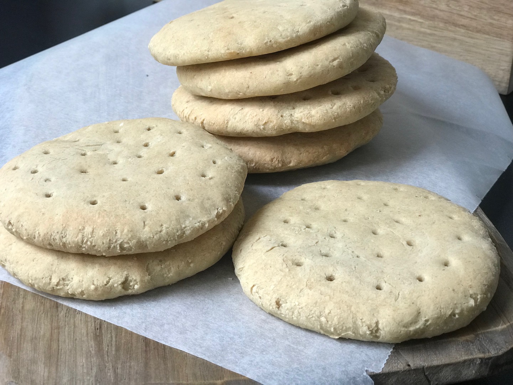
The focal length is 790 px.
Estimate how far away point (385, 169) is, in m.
0.468
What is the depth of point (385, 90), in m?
0.442
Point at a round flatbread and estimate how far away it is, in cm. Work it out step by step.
Position in the image: (368, 261)
Edges: (234, 250), (497, 271)
Span in pixels = sqrt((497 - 234)^2 + (271 - 250)^2) = 264 px
Physical span ≈ 12.0 cm
Depth = focal length * physical span / span in pixels = 790 * 12.0 / 264 = 35.9 cm
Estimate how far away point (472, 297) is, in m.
0.342
